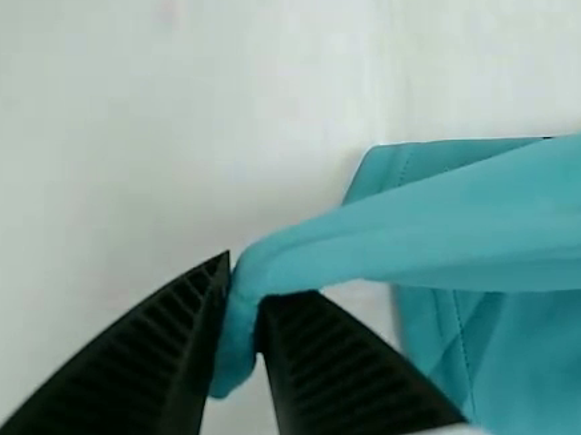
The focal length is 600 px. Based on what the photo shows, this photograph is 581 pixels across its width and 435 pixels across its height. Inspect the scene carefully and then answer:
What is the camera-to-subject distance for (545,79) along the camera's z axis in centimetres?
23.4

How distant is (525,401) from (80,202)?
215 millimetres

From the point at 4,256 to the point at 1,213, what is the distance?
0.079ft

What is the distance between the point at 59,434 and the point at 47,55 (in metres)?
0.300

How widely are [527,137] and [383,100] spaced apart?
5.9 cm

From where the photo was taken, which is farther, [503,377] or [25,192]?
[25,192]

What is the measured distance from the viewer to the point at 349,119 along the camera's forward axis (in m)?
0.257

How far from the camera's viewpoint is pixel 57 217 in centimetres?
30.0

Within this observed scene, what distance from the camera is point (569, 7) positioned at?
0.240 metres

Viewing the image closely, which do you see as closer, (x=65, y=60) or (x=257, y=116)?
(x=257, y=116)

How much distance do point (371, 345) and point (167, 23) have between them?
25.1 cm

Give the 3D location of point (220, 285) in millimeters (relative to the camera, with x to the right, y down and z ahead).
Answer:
(-15, 14, 129)

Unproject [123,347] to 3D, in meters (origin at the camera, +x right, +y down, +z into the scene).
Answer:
(-0.028, 0.022, 0.102)

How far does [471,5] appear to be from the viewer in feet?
0.834

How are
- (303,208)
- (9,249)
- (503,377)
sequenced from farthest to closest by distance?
(9,249)
(303,208)
(503,377)

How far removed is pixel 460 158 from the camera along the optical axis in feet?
0.767

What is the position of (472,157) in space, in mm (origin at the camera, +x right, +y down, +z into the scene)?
(70, -23, 232)

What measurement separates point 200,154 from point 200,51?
57 millimetres

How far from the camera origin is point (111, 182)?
0.293 metres

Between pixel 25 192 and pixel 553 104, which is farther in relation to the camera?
pixel 25 192

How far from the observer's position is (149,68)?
0.305m

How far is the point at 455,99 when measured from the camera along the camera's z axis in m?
0.244

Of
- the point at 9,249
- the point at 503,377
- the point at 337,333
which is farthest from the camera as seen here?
the point at 9,249
